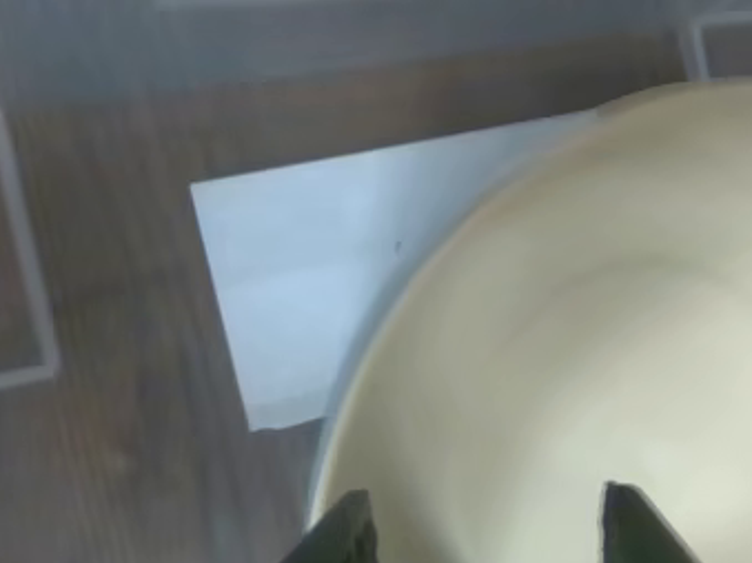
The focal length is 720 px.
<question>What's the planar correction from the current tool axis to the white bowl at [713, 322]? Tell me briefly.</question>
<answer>You'd move 0.072 meters right and 0.035 meters down.</answer>
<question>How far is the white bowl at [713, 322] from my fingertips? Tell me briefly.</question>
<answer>0.144 meters.</answer>
